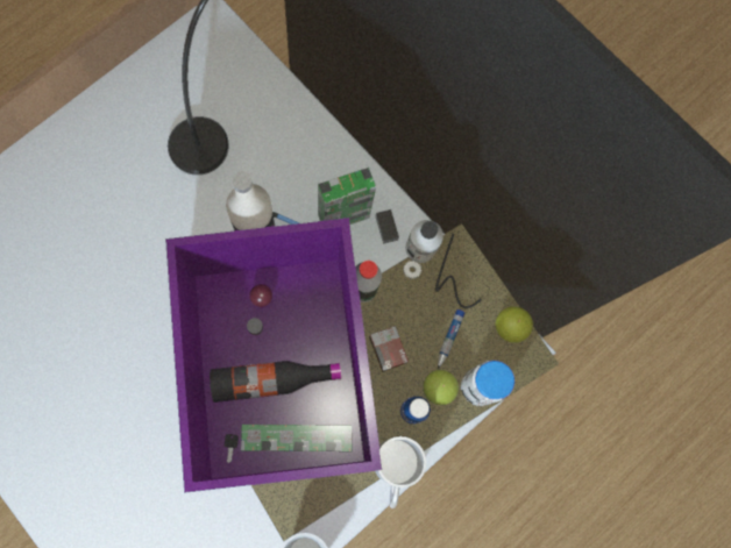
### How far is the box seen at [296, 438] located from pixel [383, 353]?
About 0.22 meters

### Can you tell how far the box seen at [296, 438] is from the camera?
About 1.34 meters

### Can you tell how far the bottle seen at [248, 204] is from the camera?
About 1.23 meters

